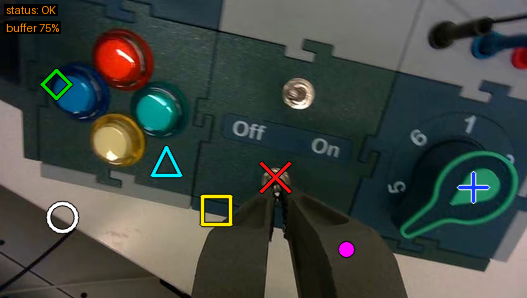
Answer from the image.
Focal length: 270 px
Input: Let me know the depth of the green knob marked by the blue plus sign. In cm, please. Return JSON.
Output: {"value_cm": 13.4}
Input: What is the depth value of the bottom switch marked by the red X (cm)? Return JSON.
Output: {"value_cm": 15.9}
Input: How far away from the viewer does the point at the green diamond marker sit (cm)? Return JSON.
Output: {"value_cm": 14.4}
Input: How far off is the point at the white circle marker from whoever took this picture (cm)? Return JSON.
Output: {"value_cm": 27.4}
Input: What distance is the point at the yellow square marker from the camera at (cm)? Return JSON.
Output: {"value_cm": 16.9}
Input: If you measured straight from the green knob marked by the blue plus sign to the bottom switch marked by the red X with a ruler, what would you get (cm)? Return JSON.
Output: {"value_cm": 10.3}
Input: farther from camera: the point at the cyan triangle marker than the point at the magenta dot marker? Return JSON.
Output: {"value": true}
